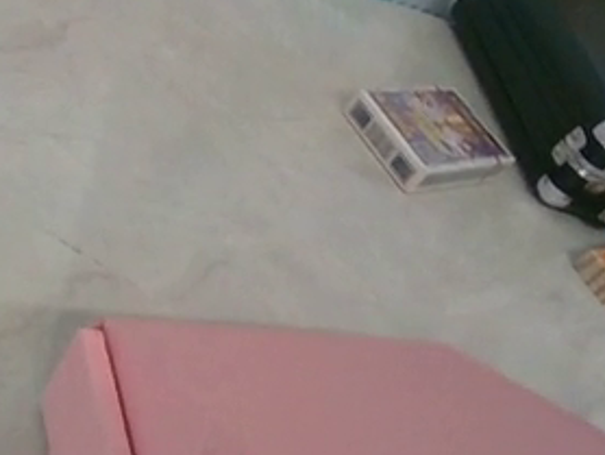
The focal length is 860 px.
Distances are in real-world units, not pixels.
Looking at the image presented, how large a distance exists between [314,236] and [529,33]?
0.256m

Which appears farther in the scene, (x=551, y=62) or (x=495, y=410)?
(x=551, y=62)

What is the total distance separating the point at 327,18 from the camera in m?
0.549

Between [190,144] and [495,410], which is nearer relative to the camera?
[495,410]

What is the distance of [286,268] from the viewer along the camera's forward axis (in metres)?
0.366

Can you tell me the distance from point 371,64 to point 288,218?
0.603ft

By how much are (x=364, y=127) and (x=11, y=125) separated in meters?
0.203

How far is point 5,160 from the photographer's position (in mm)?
315

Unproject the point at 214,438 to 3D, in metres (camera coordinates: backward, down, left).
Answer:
(-0.192, 0.048, 0.020)

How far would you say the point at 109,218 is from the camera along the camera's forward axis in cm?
32.6

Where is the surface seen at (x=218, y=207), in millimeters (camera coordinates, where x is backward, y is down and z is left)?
(-367, -8, 36)

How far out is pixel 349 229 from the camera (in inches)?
16.17

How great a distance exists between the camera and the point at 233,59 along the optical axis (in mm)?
455

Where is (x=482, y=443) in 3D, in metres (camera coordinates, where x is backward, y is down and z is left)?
(-0.234, 0.058, -0.047)

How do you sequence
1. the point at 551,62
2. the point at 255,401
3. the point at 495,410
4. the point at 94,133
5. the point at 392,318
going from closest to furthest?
the point at 255,401, the point at 495,410, the point at 94,133, the point at 392,318, the point at 551,62

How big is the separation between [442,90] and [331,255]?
17.5cm

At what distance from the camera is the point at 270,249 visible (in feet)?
1.208

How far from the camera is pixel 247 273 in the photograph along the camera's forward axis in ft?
1.148

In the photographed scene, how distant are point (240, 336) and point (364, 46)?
0.327 meters

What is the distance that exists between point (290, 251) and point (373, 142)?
116mm

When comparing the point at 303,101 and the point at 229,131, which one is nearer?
the point at 229,131

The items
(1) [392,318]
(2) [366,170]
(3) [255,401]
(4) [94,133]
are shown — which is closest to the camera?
(3) [255,401]

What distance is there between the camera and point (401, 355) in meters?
0.300
